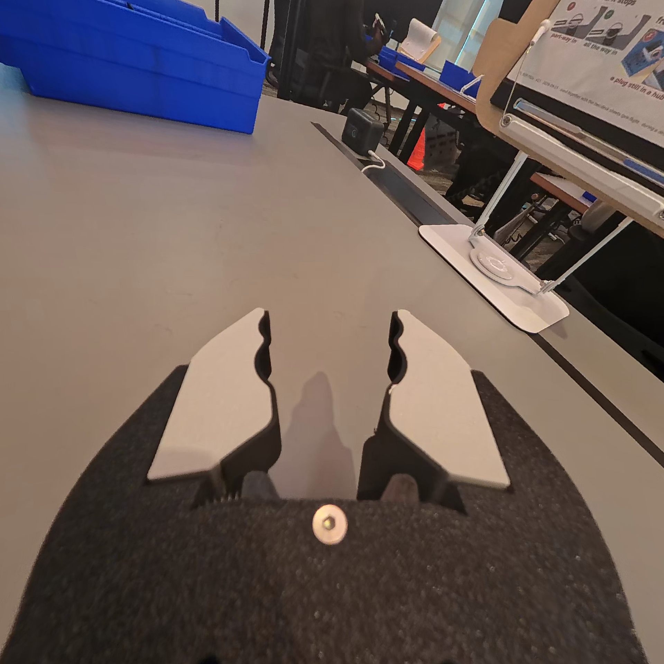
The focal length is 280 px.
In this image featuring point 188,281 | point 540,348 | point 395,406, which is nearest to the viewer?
point 395,406

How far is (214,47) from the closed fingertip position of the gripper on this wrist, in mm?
439

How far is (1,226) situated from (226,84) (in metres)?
0.343

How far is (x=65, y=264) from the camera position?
0.662 feet

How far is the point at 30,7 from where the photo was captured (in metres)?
0.274

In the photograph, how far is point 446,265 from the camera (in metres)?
0.397

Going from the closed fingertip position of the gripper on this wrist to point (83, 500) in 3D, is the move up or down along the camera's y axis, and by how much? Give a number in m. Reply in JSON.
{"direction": "down", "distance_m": 0.043}

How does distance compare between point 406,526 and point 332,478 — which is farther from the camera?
point 332,478

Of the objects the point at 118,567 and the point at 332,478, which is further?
the point at 332,478

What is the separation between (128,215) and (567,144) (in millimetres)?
458

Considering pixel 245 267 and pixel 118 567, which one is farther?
pixel 245 267

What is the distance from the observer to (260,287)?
0.822 ft

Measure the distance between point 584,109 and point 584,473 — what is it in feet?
1.168

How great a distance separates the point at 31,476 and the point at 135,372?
2.44 inches

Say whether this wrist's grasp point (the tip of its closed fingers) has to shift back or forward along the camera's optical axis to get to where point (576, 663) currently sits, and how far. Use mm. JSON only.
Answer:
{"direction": "back", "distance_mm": 107}

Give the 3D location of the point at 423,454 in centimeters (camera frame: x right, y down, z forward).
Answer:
(2.1, 2.9, 6.5)

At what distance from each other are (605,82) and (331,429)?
421 millimetres

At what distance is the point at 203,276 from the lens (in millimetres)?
237

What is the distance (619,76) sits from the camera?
268 millimetres

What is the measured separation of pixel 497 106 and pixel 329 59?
2274 millimetres

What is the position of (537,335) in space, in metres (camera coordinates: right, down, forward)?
(0.261, 0.005, 0.354)

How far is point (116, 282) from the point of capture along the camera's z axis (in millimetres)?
206

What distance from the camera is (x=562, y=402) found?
0.286m

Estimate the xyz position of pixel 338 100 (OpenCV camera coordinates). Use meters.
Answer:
(0.048, -1.851, 2.224)

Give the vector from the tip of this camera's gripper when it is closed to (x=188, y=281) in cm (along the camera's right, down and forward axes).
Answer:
(-11.8, -3.2, 8.5)

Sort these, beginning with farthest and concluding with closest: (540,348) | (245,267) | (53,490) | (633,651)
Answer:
(540,348), (245,267), (53,490), (633,651)

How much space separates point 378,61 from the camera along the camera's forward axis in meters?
2.029
